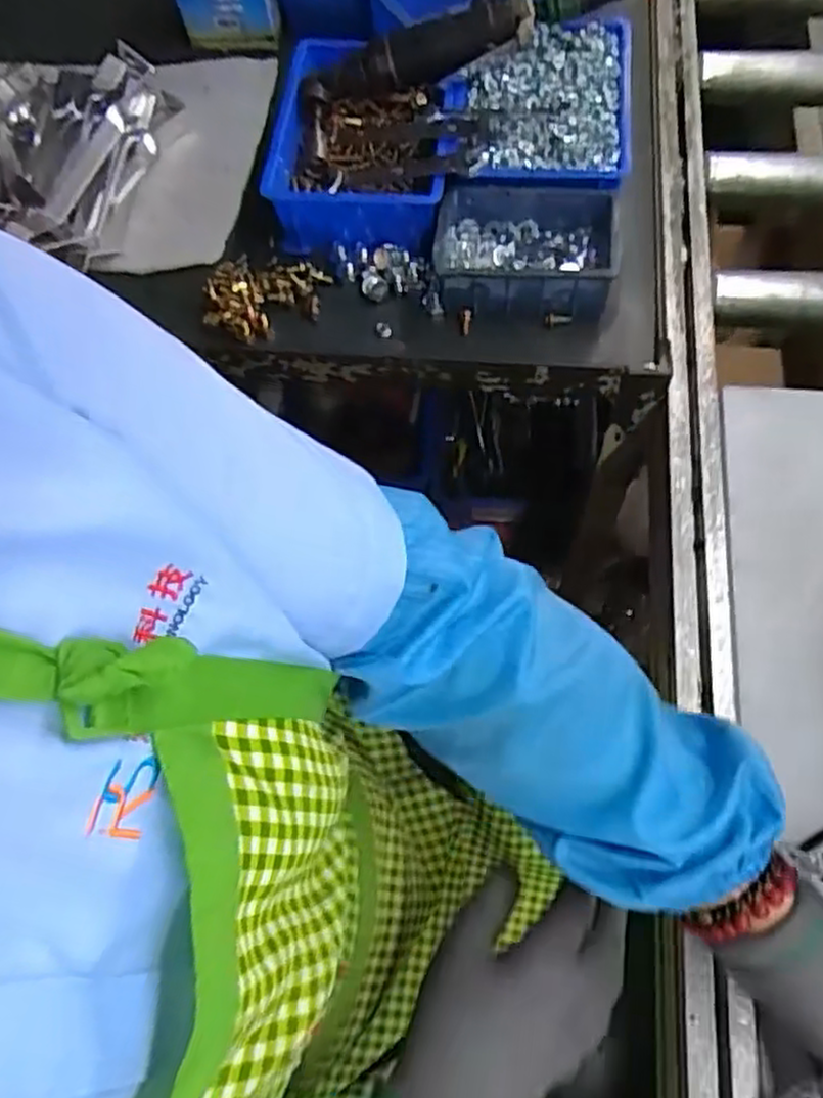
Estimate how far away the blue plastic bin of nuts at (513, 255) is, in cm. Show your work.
Endpoints: (431, 253), (617, 252)
Physical span ≈ 15.4 cm
Span in the image = √((617 − 431)² + (253 − 252)²) = 186 px
Focal length ≈ 740 px
Distance from the camera = focal length × physical span / span in the image = 740 × 15.4 / 186 = 61.3 cm
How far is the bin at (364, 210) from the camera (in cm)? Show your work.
Endpoints: (349, 41), (349, 248)
Physical span ≈ 18.4 cm
Span in the image = 248 − 41 = 207 px
Distance from the camera = focal length × physical span / span in the image = 740 × 18.4 / 207 = 65.8 cm
